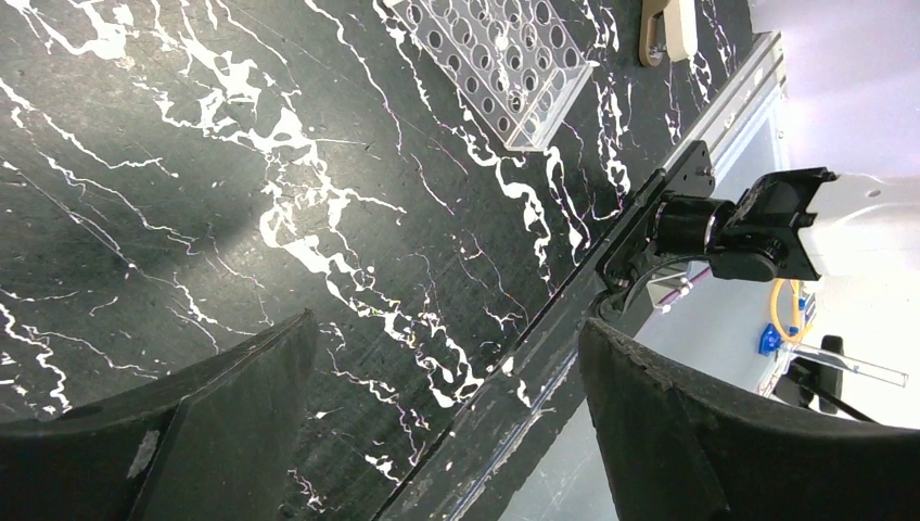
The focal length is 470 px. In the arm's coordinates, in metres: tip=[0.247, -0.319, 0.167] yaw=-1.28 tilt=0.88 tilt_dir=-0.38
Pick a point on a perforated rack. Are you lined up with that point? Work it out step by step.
Perforated rack: pixel (499, 43)
Spot straight below the gripper: (288, 247)
Gap right in the image ~ 0.148 m
Gap up in the image ~ 0.125 m
Image right, in the arm's axes = (cos(yaw), sin(yaw)) = (cos(-1.28), sin(-1.28)) = (0.287, -0.958)
Image up, in the arm's axes = (-sin(yaw), cos(yaw)) = (0.958, 0.287)
Move = gap right * image right + gap up * image up = 0.148 * (0.287, -0.958) + 0.125 * (0.958, 0.287) = (0.162, -0.106) m
New position = tip + move = (0.247, -0.319) + (0.162, -0.106) = (0.409, -0.425) m
Distance to move = sqrt(0.162**2 + (-0.106)**2) = 0.194 m
Lined up (within 0.02 m)? 0.194 >= 0.02, so no
